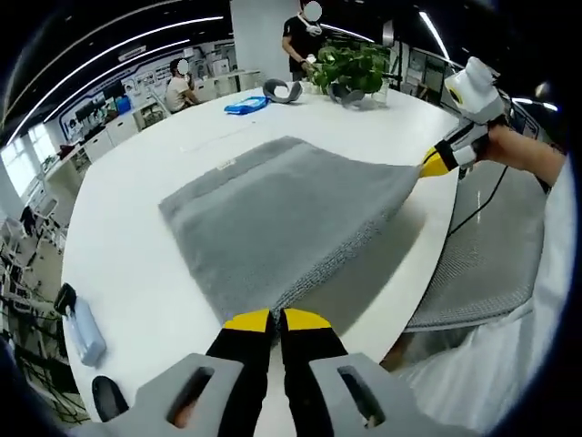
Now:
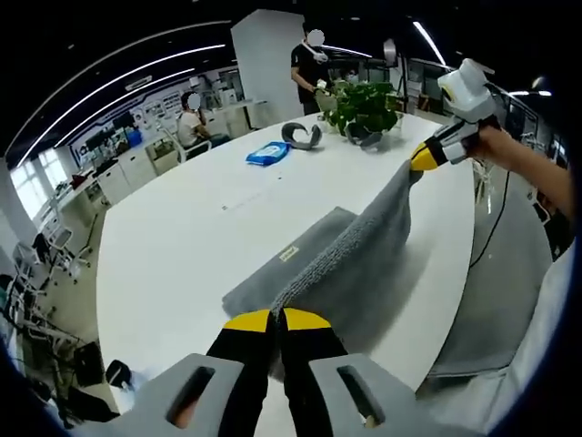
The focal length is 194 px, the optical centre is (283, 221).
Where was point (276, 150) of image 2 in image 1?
[255, 101]
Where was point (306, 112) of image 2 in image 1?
[294, 79]
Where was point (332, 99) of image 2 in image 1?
[318, 64]
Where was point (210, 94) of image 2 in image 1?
[202, 63]
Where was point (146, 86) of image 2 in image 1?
[140, 56]
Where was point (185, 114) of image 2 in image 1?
[174, 79]
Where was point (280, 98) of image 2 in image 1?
[273, 70]
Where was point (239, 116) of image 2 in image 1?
[230, 85]
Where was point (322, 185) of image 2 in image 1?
[294, 127]
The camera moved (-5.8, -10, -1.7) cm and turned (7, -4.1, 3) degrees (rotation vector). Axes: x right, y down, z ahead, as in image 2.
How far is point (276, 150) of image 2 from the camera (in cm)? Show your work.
In image 1: (255, 101)
Lens distortion: too large to triangulate
Estimated depth ≈ 73.6 cm
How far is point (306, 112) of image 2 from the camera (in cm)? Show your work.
In image 1: (294, 79)
Lens distortion: too large to triangulate
Estimated depth ≈ 164.7 cm
